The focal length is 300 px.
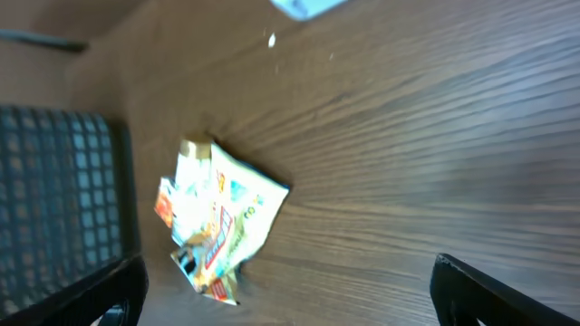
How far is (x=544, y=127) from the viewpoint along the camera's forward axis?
0.725 feet

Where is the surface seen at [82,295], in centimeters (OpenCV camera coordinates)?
(-4.7, 3.1, 6.7)

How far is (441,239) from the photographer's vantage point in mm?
271

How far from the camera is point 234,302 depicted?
0.406 metres

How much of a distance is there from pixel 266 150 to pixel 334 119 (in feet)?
0.353

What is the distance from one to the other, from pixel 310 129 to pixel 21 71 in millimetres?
875

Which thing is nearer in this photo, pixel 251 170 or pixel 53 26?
pixel 251 170

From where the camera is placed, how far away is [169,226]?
1.819ft

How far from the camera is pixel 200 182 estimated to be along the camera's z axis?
0.440m

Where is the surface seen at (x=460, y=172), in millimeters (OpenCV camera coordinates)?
(152, 9, 257)

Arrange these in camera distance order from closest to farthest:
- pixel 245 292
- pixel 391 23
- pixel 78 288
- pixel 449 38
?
pixel 78 288 → pixel 449 38 → pixel 391 23 → pixel 245 292

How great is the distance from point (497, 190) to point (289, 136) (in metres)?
0.220

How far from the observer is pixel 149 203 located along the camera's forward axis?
592 mm

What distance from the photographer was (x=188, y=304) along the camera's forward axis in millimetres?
537

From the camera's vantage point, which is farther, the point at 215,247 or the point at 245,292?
the point at 245,292

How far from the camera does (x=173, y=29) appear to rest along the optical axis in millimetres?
495

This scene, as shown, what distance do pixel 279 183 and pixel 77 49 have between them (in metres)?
0.733
